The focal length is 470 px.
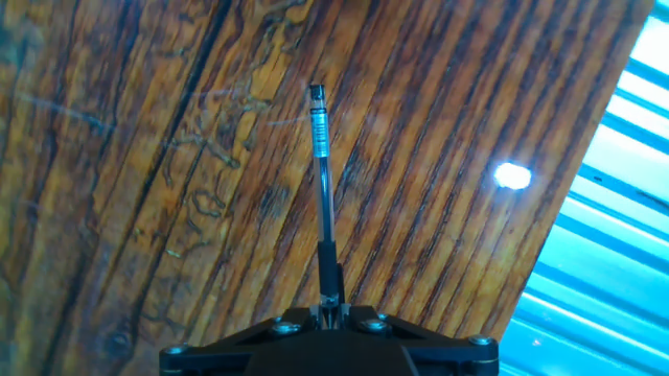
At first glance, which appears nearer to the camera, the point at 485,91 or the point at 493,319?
the point at 485,91

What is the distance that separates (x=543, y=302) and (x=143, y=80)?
1.124 feet

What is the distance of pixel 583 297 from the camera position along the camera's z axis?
0.362m

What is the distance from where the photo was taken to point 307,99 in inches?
13.56

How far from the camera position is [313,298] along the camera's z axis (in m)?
0.369

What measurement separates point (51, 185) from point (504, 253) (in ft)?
1.141

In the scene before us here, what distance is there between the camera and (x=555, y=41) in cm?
33.1

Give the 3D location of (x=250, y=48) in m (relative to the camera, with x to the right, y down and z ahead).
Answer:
(-0.063, -0.097, 0.340)

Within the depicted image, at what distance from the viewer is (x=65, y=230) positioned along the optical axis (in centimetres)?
36.8

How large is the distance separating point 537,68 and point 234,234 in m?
0.253

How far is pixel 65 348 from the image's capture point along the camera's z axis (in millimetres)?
385

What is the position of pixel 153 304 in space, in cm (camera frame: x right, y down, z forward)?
(-14.6, 9.6, 37.5)

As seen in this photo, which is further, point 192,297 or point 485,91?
point 192,297

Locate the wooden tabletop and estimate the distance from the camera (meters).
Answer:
(157,157), 0.356 meters

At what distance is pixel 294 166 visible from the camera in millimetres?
353

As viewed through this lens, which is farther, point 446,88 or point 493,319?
point 493,319

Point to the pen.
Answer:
(325, 188)

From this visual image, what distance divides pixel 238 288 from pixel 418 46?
227 millimetres

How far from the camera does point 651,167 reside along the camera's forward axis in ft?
1.129
